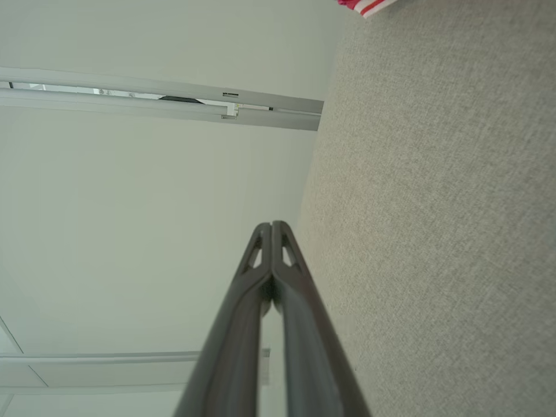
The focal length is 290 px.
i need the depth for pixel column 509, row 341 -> About 0.132 m.
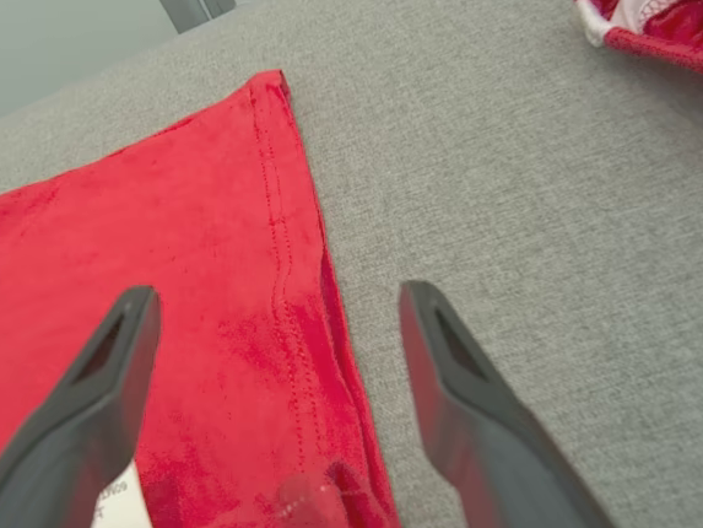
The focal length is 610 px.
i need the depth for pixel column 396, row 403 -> About 0.169 m.
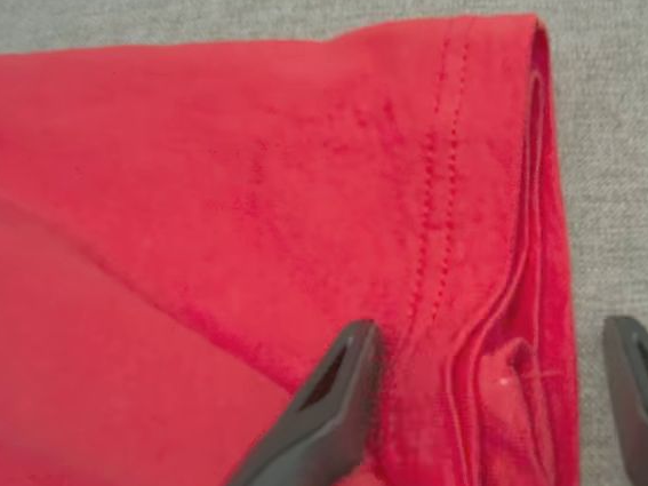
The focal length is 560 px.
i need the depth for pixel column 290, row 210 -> About 0.119 m.
